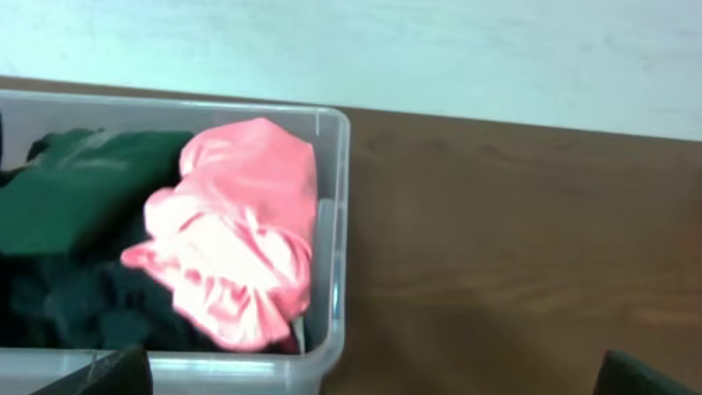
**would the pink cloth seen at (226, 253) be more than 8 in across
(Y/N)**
N

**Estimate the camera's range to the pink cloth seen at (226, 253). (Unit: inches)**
Somewhere near 11.8 in.

